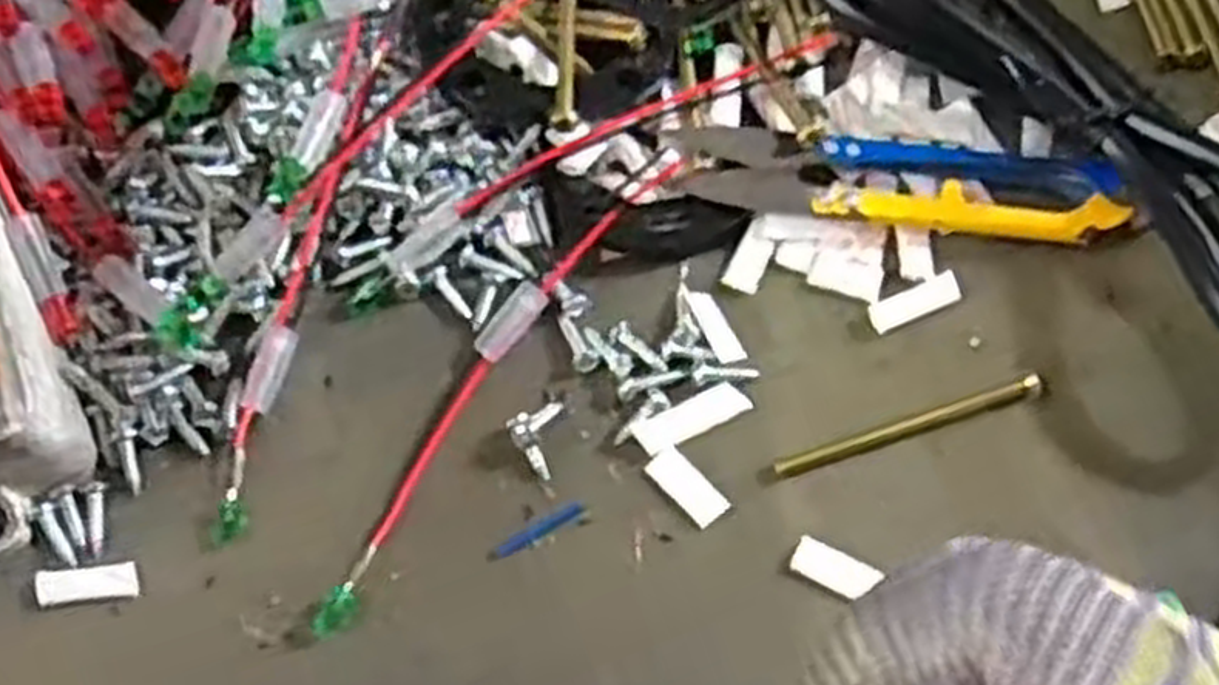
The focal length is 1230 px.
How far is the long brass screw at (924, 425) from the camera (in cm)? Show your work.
Edge pixels: (770, 471), (1043, 382)
Real span: about 5.9 cm
Apparent span = sqrt((1043 - 770)^2 + (471 - 382)^2) = 287 px
Depth = focal length * real span / apparent span = 1230 * 5.9 / 287 = 25.3 cm
